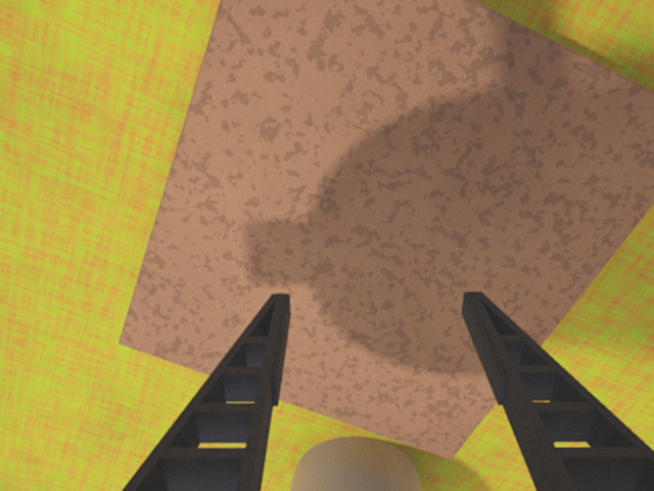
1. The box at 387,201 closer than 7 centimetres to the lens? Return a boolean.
False
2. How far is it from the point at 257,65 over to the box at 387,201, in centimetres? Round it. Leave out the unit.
5
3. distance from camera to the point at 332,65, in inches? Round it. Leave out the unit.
5
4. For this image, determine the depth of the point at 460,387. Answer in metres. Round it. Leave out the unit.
0.18
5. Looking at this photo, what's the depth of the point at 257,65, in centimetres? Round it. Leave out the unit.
13
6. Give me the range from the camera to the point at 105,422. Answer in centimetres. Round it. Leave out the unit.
23
